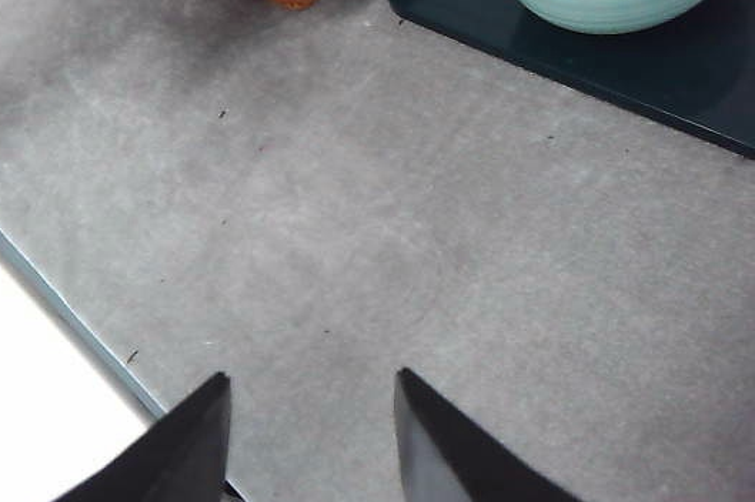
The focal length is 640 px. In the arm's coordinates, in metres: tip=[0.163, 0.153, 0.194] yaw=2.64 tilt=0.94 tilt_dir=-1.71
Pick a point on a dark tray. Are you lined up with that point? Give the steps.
Dark tray: pixel (684, 72)
Where the gripper would land if it went straight down: (492, 494)
Offset right in the image ~ 0.109 m
Offset up in the image ~ 0.175 m
Image right, in the arm's axes = (cos(yaw), sin(yaw)) = (cos(2.64), sin(2.64)) = (-0.877, 0.481)
Image up, in the arm's axes = (-sin(yaw), cos(yaw)) = (-0.481, -0.877)
Move = offset right * image right + offset up * image up = 0.109 * (-0.877, 0.481) + 0.175 * (-0.481, -0.877) = (-0.180, -0.101) m
New position = tip + move = (0.163, 0.153) + (-0.180, -0.101) = (-0.017, 0.052) m
Length of the move = sqrt((-0.180)**2 + (-0.101)**2) = 0.206 m
Lined up (within 0.02 m)? 0.206 >= 0.02, so no
